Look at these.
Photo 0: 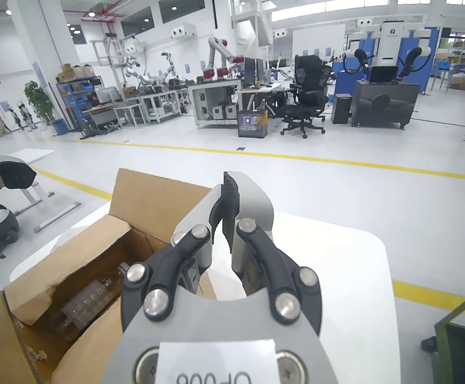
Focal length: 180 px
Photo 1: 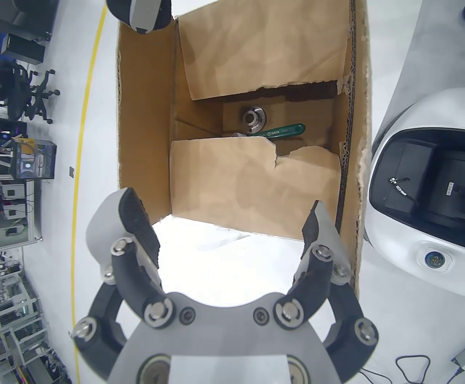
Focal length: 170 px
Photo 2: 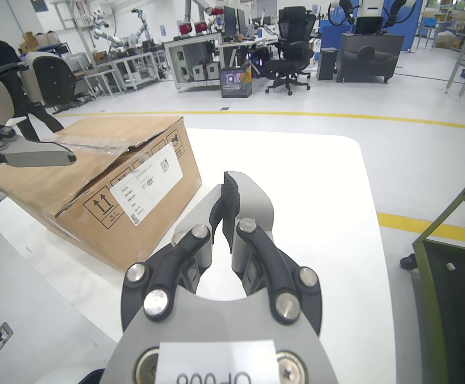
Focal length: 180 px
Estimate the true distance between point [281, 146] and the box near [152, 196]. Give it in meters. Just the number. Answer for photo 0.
2.40
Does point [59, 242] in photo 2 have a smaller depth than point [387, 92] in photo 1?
No
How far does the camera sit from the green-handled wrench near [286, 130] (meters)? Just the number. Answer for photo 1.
0.32
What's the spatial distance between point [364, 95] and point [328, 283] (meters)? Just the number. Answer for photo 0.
3.39
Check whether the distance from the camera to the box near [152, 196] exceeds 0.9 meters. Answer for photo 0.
No
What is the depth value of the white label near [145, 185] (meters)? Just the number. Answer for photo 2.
0.27
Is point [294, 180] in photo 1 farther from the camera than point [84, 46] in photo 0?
No
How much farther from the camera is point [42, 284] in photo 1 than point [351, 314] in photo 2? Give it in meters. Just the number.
2.48
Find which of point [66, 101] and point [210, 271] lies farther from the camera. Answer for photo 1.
point [66, 101]
